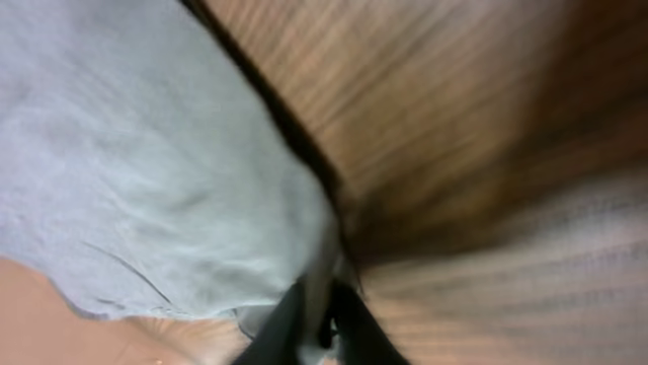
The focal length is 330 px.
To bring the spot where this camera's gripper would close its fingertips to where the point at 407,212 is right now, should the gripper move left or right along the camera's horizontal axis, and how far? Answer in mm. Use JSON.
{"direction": "right", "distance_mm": 20}

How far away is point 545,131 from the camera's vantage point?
0.164 ft

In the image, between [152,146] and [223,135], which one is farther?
[152,146]

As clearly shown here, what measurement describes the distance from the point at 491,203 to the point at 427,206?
13mm

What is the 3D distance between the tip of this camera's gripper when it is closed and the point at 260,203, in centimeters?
3.4

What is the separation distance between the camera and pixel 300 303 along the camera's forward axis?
78 mm

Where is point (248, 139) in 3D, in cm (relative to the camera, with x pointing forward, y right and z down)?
(8.7, -1.9, -1.1)

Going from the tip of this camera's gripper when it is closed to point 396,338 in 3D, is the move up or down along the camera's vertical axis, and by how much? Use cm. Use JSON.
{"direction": "down", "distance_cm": 2.1}

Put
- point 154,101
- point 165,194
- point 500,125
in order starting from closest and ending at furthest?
1. point 500,125
2. point 154,101
3. point 165,194

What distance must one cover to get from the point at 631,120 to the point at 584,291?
0.123ft

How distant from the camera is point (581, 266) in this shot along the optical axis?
0.061 meters

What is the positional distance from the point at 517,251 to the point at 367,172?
3.4 cm

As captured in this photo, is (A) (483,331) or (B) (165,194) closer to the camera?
(A) (483,331)

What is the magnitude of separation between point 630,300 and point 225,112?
95mm

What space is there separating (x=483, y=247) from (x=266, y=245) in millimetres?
66

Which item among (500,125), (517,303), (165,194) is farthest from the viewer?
(165,194)

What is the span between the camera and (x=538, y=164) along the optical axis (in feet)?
0.176

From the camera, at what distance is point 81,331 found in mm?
549

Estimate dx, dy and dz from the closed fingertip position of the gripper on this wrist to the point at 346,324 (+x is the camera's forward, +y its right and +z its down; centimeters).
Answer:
(-2.6, 0.6, -0.5)

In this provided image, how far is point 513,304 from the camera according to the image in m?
0.076

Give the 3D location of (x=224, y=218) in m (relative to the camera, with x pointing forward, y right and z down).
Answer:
(0.113, -0.033, 0.013)

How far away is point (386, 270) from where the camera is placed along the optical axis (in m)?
0.093

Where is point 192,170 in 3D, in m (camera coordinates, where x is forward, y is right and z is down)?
(0.109, -0.043, -0.003)

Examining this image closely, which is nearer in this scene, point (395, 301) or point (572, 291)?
point (572, 291)

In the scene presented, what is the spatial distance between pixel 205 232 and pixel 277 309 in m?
0.062

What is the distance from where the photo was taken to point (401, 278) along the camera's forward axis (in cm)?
9.2

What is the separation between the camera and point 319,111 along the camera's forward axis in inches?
2.70
